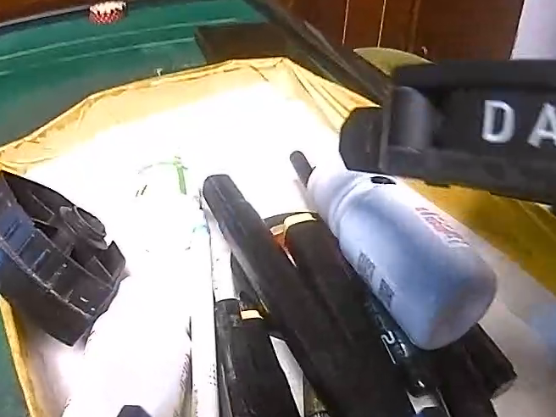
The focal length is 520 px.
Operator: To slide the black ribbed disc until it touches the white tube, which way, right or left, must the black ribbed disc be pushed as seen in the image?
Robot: right
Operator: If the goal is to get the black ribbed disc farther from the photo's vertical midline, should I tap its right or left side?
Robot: right
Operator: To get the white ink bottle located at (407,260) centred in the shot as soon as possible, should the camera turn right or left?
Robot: right
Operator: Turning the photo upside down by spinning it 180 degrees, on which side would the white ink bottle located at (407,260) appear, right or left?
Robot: left
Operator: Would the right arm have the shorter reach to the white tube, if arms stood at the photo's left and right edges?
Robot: no
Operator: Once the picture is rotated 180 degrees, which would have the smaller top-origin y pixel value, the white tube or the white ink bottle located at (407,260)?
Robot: the white tube
